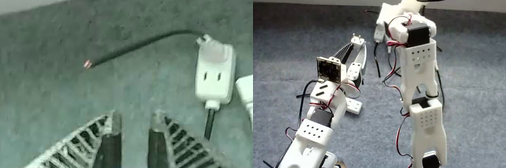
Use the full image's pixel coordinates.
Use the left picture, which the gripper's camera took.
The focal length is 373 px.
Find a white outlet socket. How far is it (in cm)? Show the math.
Pixel: (214, 73)
Edges: (213, 110), (217, 40)
Size in pixels = √((217 - 213)² + (110 - 40)²) = 70 px
True size ≈ 5.8 cm
Depth = focal length · true size / size in pixels = 373 · 5.8 / 70 = 30.9 cm
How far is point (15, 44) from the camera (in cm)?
43.9
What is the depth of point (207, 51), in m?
0.305
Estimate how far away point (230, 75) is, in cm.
31.0
